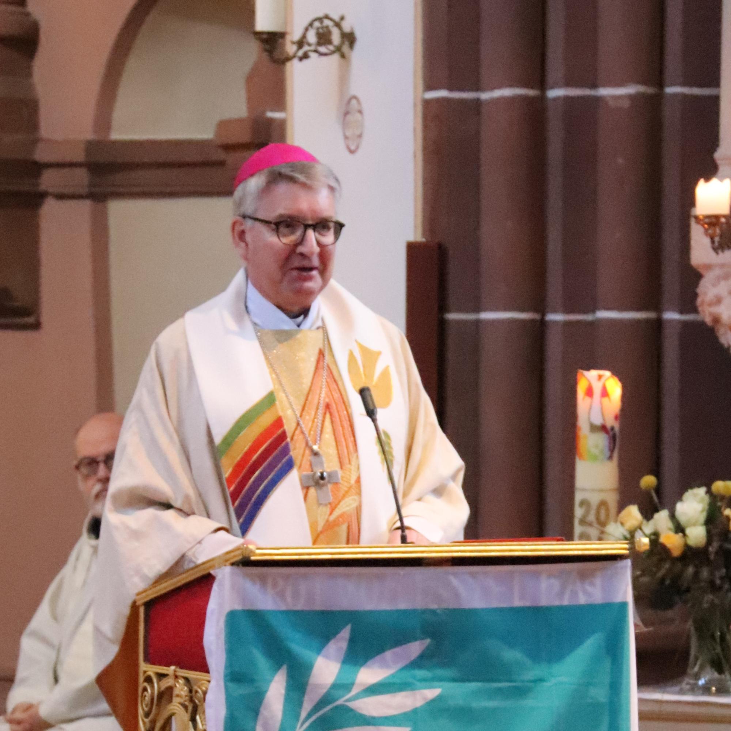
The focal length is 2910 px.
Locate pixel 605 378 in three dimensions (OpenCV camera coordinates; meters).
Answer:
(0.53, 0.03, 6.45)

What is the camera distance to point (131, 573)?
5738 millimetres

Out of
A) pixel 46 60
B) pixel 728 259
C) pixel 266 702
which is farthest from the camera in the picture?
pixel 46 60

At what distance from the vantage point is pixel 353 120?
32.2 feet

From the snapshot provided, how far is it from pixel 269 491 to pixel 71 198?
6.59 meters

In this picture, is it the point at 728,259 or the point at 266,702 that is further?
the point at 728,259

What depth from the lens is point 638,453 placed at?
8.55m

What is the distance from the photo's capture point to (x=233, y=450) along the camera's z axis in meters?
6.15

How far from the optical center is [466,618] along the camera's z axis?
4762mm

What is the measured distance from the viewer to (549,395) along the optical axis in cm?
883

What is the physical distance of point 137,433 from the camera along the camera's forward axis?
19.7ft

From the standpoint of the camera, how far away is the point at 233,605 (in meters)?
4.72

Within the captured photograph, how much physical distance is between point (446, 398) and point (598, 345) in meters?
0.61

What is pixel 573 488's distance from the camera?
870 cm

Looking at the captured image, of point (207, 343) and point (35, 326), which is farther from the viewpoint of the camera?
point (35, 326)

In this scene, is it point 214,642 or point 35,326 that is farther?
point 35,326

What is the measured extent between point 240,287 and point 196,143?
5961 mm

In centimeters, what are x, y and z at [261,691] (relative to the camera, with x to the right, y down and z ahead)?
(-17, 53, 470)

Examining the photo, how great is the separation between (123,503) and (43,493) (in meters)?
6.82

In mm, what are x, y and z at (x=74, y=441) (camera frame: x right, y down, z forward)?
(-1195, 311, 11953)

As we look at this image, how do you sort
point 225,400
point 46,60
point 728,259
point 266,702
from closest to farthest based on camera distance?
point 266,702
point 225,400
point 728,259
point 46,60

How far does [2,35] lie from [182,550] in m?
6.91

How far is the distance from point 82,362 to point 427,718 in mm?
7991
